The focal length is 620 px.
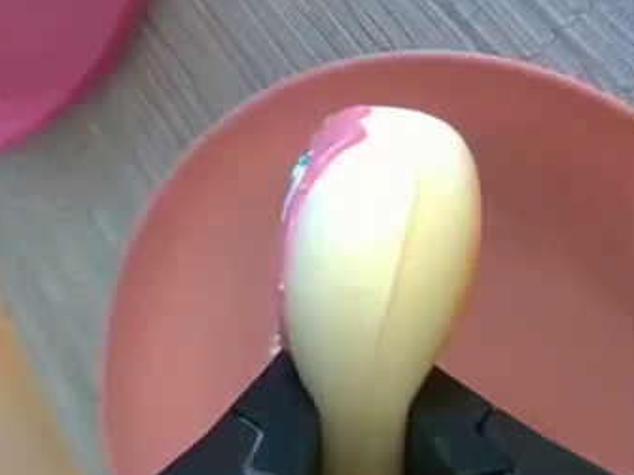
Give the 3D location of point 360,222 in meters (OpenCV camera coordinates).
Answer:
(0.006, -0.002, 0.081)

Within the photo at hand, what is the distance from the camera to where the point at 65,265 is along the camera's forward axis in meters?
0.253

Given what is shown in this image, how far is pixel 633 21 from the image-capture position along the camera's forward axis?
16.1 cm

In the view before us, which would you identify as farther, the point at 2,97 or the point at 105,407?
the point at 2,97

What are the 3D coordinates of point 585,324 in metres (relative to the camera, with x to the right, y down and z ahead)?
(0.069, 0.022, 0.160)

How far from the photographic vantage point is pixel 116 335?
0.660 ft

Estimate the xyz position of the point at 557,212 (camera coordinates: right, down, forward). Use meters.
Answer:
(0.061, -0.006, 0.158)

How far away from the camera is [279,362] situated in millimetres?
90

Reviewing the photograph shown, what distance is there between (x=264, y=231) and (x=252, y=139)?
0.103 feet

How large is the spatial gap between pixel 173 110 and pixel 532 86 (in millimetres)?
133

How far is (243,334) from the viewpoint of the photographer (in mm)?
206

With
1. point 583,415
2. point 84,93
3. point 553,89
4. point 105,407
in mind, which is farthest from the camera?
point 84,93

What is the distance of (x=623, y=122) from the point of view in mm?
134

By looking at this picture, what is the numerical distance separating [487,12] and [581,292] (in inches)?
3.23

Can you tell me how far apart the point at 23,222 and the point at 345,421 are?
231 millimetres

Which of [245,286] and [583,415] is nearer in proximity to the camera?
[583,415]

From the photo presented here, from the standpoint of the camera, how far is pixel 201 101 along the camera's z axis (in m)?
0.222

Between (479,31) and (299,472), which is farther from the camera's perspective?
(479,31)

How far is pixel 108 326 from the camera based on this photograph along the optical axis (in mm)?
200

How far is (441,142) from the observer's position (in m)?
0.088

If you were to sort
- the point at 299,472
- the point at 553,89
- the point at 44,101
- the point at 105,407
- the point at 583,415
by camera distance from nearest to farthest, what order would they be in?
the point at 299,472 → the point at 553,89 → the point at 583,415 → the point at 105,407 → the point at 44,101

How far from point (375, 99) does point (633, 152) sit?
0.063 meters

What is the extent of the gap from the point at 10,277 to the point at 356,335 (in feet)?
0.779
